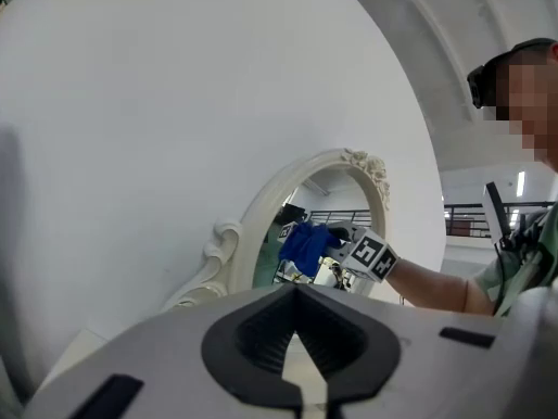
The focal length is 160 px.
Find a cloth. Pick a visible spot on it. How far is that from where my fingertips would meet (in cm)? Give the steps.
Where the fingertips would meet: pixel (305, 278), depth ≈ 11.0 cm
Cloth: pixel (305, 245), depth ≈ 39.7 cm
Forward = object depth - fingertip depth = 39.7 - 11.0 = 28.7 cm
Right of the fingertips ≈ 2.0 cm
Down from the fingertips ≈ 5.3 cm
Distance = √(forward² + right² + down²) = √(28.7² + 2.0² + 5.3²) = 29.3 cm
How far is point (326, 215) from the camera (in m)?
0.500
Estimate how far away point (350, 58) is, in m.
0.585
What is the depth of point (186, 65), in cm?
28.0
